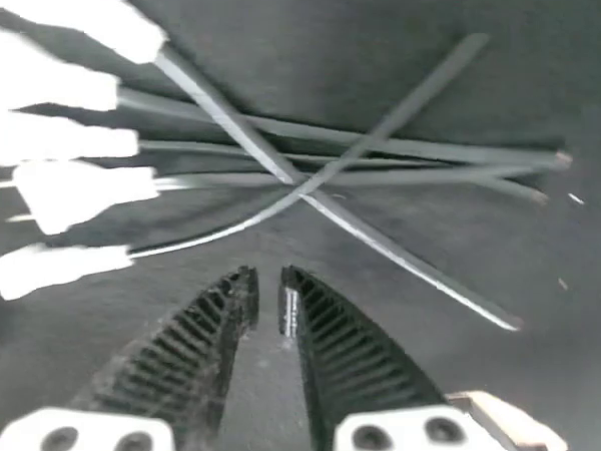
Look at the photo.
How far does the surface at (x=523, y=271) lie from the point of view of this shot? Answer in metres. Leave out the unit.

0.167

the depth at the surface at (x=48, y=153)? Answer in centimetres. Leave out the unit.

13.5

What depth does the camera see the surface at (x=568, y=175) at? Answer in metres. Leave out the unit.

0.146

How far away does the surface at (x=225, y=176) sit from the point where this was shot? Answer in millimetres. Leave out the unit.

143

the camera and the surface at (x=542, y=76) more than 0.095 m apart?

yes

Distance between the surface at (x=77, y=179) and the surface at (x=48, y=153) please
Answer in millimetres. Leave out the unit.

11

